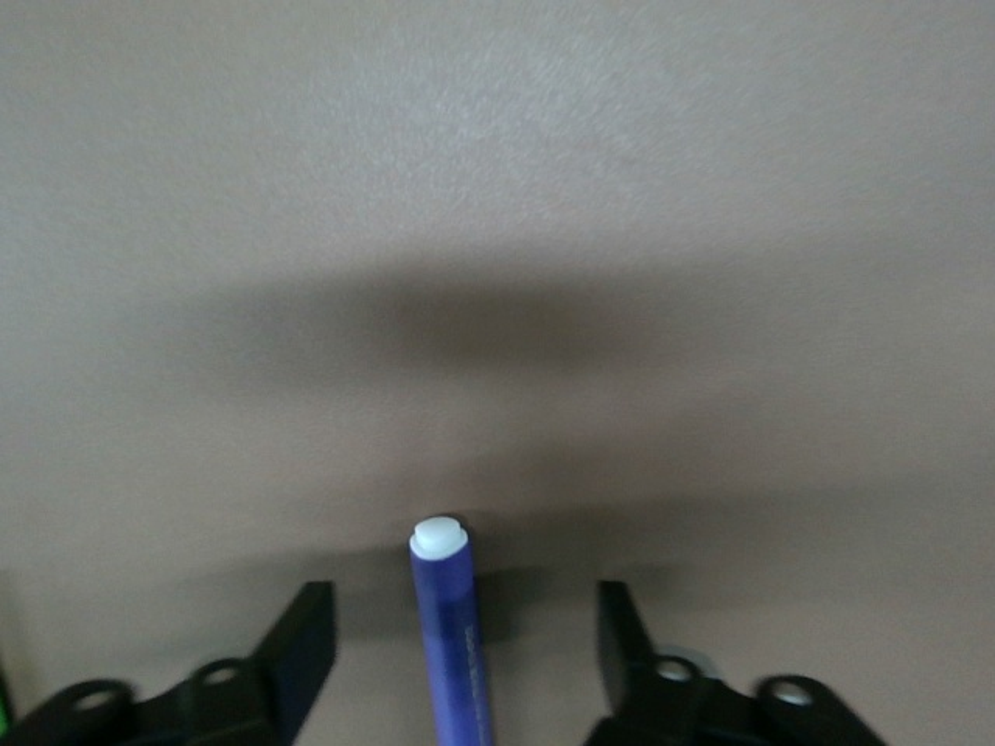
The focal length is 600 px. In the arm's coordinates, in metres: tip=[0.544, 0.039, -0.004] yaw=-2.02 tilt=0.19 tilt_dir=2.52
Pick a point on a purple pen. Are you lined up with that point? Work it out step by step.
Purple pen: pixel (440, 543)
Where the gripper would land: (464, 607)
Error right in the picture: about -0.005 m
Error up in the picture: about 0.024 m
Picture right, in the arm's axes = (cos(yaw), sin(yaw)) = (cos(-2.02), sin(-2.02)) = (-0.434, -0.901)
Picture up, in the arm's axes = (-sin(yaw), cos(yaw)) = (0.901, -0.434)
Move = error right * picture right + error up * picture up = -0.005 * (-0.434, -0.901) + 0.024 * (0.901, -0.434) = (0.024, -0.006) m
New position = tip + move = (0.544, 0.039) + (0.024, -0.006) = (0.568, 0.033) m
Distance to move = sqrt(0.024^2 + (-0.006)^2) = 0.025 m
Lined up (within 0.02 m)? 0.025 >= 0.02, so no
